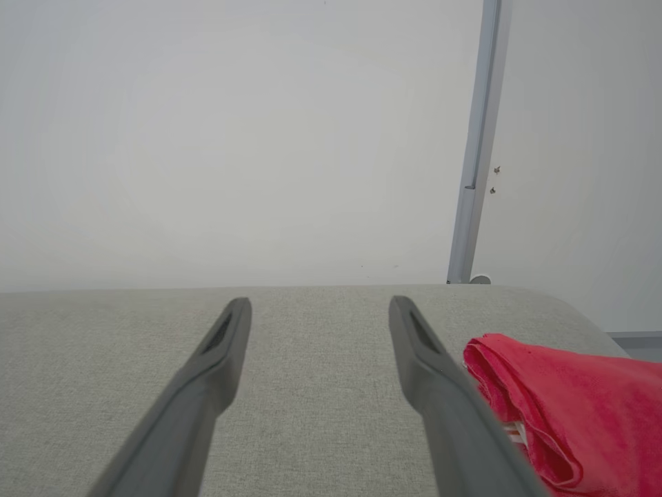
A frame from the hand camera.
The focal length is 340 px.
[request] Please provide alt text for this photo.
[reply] A gripper faces a grey textured surface with a bunched red cloth at the right and a white wall behind.
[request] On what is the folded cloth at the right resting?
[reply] On the grey, textured surface.
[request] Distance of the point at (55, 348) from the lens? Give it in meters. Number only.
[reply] 0.366
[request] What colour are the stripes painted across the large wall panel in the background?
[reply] There are no stripes; the panel is plain white.
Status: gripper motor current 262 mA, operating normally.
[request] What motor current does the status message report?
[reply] 262 mA
